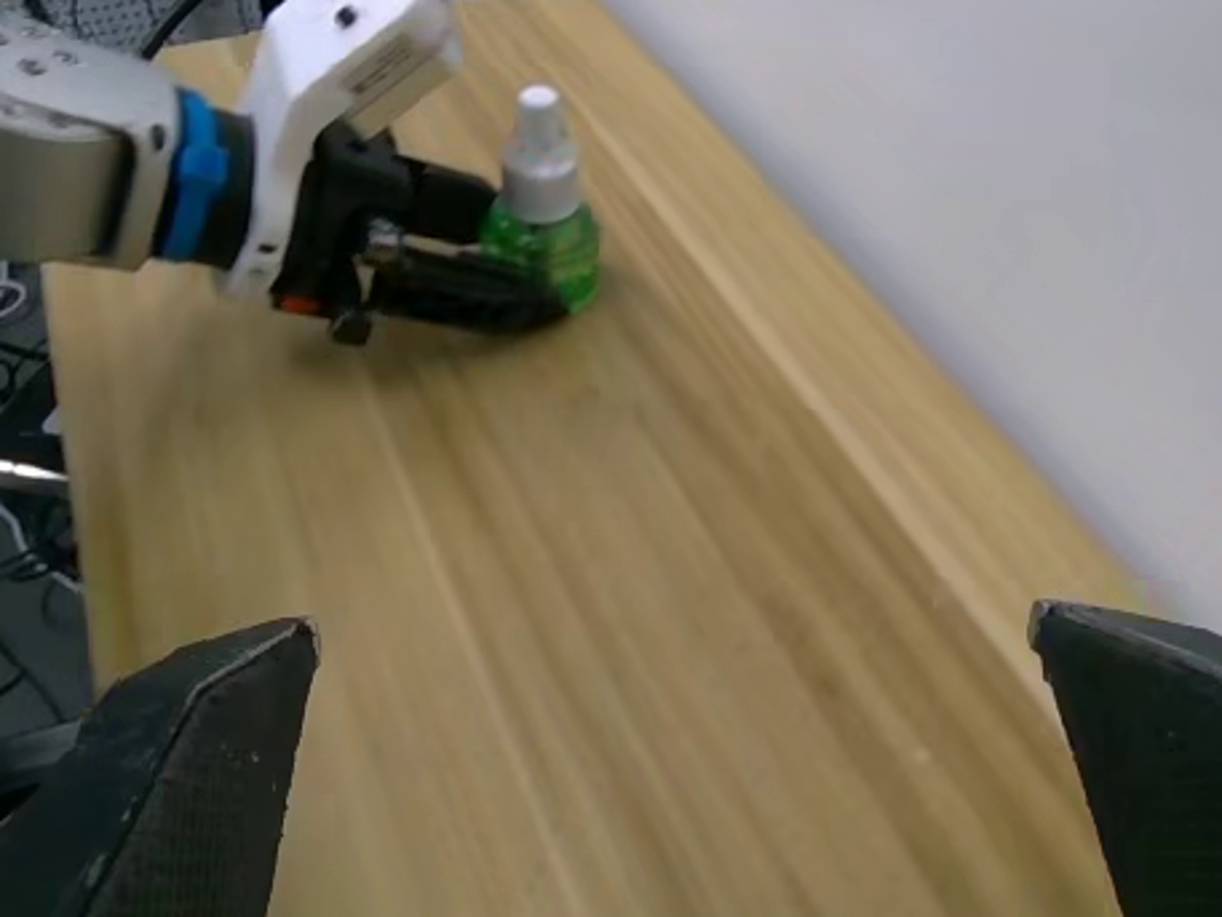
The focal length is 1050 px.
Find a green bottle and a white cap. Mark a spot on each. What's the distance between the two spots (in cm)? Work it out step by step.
Green bottle: pixel (541, 228), depth ≈ 35.9 cm
White cap: pixel (541, 161), depth ≈ 34.5 cm
Gap across the image ≈ 1.8 cm
Depth gap = 35.9 − 34.5 = 1.4 cm
Distance = √(gap across the image² + depth gap²) = √(1.8² + 1.4²) = 2.3 cm
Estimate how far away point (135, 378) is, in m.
0.37
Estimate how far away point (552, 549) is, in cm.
31.4
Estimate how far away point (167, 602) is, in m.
0.30
